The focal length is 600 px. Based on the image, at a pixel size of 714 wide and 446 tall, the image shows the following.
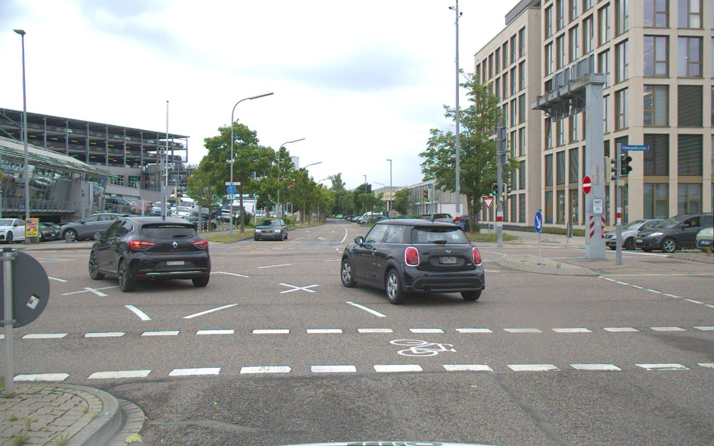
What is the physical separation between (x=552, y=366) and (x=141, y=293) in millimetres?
8109

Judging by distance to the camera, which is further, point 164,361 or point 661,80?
point 661,80

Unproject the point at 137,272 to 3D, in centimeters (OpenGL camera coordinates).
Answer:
(-417, -95, -1112)

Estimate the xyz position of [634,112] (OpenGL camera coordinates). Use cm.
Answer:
(2023, 760, -4470)

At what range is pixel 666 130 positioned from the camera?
1770 inches

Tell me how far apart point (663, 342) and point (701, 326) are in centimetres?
149

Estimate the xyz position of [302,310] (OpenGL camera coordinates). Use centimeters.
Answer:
(-96, -138, -954)

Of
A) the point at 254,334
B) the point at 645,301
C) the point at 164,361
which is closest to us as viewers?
the point at 164,361

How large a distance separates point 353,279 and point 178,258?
3519mm

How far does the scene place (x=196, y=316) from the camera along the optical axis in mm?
9058

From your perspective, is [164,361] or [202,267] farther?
[202,267]

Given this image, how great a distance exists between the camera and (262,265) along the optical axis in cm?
1721

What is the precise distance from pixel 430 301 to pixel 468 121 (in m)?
38.1

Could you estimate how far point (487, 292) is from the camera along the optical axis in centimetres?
1191

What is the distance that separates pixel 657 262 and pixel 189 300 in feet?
47.1

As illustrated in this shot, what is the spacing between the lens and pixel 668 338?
7.93 m

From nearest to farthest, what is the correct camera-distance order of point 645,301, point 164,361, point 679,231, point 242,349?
point 164,361 < point 242,349 < point 645,301 < point 679,231

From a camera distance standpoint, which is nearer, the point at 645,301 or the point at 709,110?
the point at 645,301

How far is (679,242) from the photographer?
2532cm

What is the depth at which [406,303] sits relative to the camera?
398 inches

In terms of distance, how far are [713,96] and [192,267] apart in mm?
49381

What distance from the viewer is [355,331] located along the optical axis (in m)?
8.00

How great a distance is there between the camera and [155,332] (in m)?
7.78
